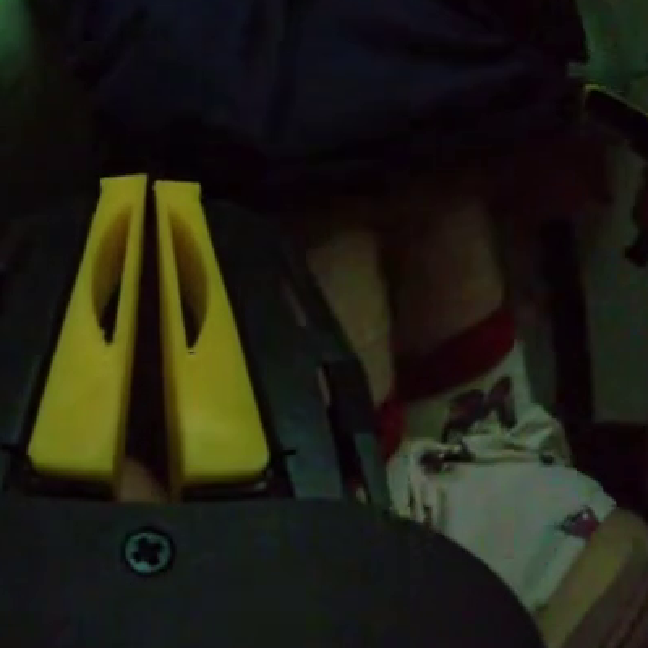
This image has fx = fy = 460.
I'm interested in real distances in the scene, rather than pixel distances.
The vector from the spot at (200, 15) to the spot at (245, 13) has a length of 38 mm.
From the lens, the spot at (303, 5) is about 320 mm away.
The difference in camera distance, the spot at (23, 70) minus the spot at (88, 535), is 166 mm.
